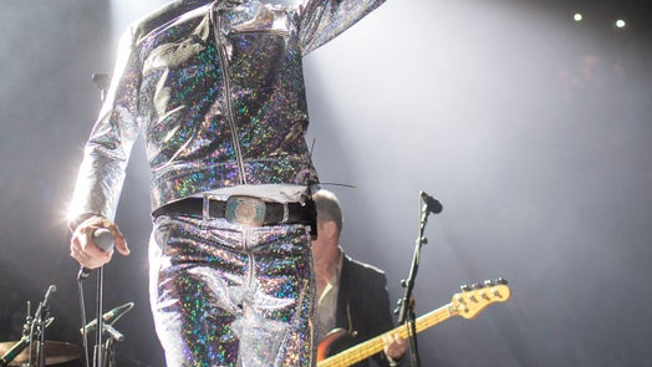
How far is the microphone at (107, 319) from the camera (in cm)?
547.3
